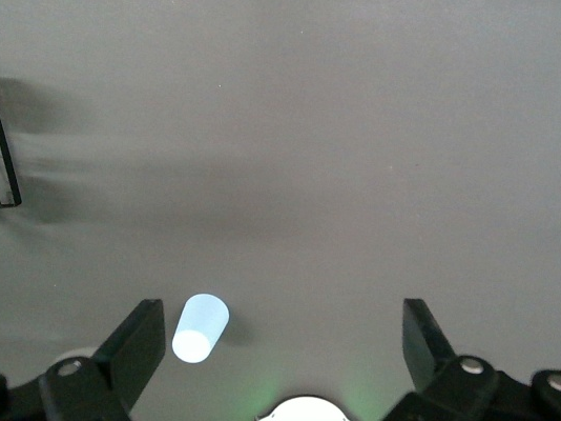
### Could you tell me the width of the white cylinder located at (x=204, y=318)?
6.4 cm

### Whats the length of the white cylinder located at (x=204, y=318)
10.8 cm

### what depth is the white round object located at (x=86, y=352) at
71.1 cm

